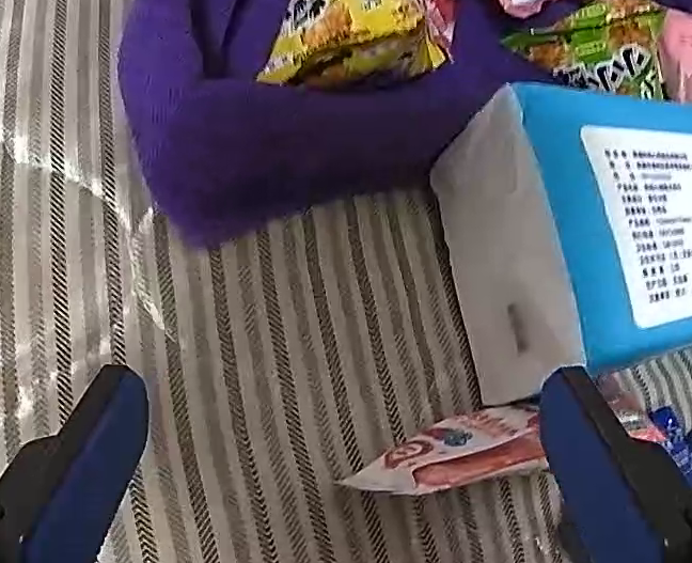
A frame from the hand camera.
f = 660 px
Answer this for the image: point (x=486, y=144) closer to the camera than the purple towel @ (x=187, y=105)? no
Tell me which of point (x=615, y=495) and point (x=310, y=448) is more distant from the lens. point (x=310, y=448)
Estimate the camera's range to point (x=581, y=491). ~0.095 m
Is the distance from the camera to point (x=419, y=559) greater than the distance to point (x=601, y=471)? yes
